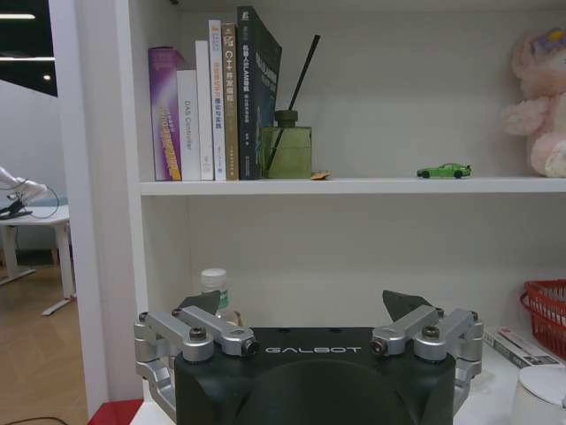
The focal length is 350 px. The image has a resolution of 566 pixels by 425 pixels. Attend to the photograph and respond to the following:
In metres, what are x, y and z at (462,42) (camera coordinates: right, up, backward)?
(0.355, 0.348, -0.690)

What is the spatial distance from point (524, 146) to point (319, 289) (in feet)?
1.72

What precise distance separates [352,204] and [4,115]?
4.70 m

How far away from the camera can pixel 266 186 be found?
0.50 meters

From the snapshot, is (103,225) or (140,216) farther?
(103,225)

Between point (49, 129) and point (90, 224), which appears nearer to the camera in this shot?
point (90, 224)

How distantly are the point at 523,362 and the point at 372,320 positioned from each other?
27.6 cm

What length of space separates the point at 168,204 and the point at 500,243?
2.271 feet

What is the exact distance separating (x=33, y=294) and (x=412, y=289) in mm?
3520

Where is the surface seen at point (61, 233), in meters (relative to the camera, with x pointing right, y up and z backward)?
(-1.811, -0.131, -2.802)

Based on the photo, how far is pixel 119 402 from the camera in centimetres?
80.3

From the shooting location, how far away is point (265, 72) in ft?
2.03

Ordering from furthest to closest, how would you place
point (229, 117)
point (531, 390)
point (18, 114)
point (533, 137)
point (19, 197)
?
point (18, 114)
point (19, 197)
point (533, 137)
point (229, 117)
point (531, 390)

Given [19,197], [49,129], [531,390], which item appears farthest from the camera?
[49,129]

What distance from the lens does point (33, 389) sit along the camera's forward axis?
1791 millimetres

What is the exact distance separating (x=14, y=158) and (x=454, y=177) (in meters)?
4.85

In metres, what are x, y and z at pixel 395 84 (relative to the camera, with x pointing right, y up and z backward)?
(0.225, 0.269, -0.703)

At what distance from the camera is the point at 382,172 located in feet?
2.39

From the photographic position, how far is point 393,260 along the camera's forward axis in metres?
0.75

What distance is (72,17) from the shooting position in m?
0.69

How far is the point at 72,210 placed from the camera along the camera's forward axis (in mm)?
712

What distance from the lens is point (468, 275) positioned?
759 millimetres

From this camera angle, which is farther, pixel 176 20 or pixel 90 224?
pixel 90 224
